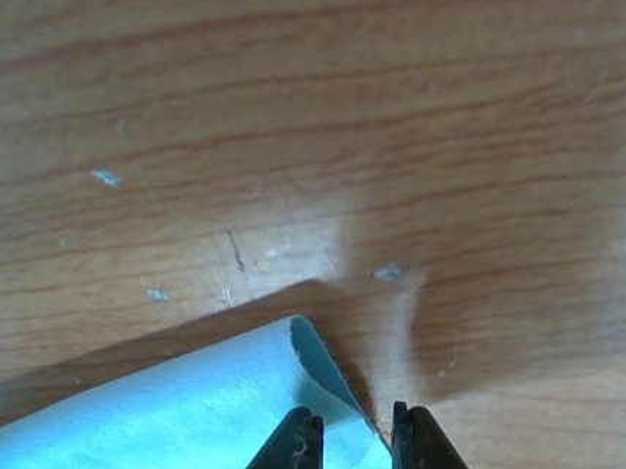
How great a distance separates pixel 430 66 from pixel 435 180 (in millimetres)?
16

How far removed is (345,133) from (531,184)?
0.027 meters

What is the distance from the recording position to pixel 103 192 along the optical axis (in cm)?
9.7

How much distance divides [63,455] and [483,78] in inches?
4.10

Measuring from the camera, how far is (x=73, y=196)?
9.9 centimetres

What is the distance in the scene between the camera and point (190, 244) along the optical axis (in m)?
0.097

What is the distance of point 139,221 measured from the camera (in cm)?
9.8

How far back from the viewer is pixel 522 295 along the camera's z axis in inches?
3.39

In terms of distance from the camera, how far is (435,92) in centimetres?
7.5

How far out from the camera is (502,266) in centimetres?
8.5

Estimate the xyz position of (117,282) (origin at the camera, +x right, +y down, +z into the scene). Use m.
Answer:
(-0.035, 0.009, 0.106)

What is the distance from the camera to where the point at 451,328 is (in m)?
0.092

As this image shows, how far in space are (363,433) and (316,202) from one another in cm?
4.6

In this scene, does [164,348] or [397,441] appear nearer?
[397,441]

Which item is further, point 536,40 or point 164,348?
point 164,348

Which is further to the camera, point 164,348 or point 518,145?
point 164,348

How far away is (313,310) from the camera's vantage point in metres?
0.098

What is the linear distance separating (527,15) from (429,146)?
0.021m

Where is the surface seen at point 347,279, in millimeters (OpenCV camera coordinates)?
(6, 7, 93)

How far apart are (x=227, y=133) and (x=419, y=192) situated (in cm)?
3.0

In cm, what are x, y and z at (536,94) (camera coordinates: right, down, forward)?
(2.9, -1.8, 7.2)
